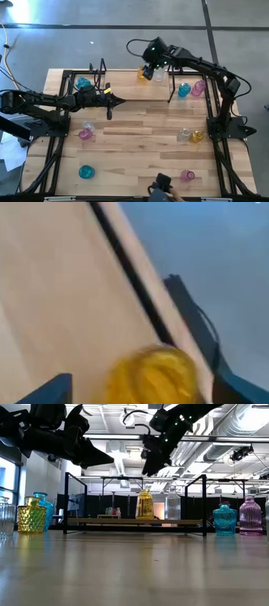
From the viewpoint of this photo, the surface at x=4, y=283 is 288 mm away.
In camera coordinates, the yellow vase at x=149, y=395 has a depth of 165 mm.
Measured from the camera, the surface at x=217, y=203 is 1558 mm away.
Seen from the camera, the surface at x=268, y=215 lies at a depth of 1565 mm.
The distance separating the yellow vase at x=149, y=395 and the surface at x=217, y=203 is roughly 1515 mm.
The range from the camera to the surface at x=3, y=269 is 293 mm.
The estimated depth of the surface at x=142, y=257 from the camera is 363 mm.
Looking through the camera, the surface at x=0, y=365 is about 259 mm away.
